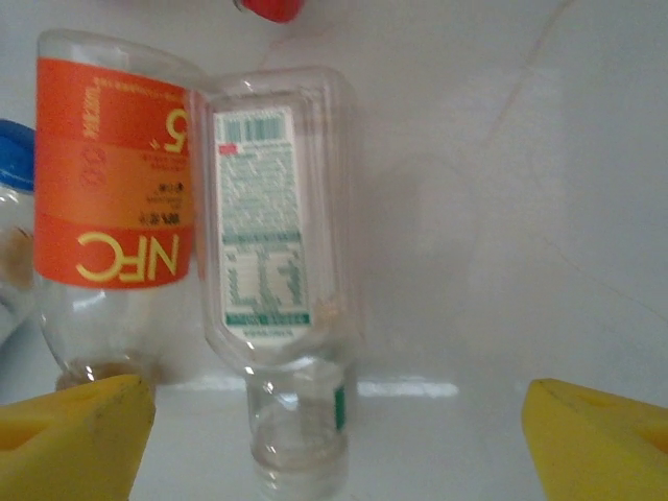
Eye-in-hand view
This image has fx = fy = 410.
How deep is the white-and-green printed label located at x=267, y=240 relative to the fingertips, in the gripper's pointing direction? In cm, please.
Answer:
about 5.1 cm
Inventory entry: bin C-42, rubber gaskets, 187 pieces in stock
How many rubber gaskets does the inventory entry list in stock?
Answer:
187 pieces
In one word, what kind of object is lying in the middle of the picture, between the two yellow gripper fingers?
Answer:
bottle
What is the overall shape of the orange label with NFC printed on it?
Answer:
roughly rectangular
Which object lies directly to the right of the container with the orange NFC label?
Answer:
a clear plastic bottle
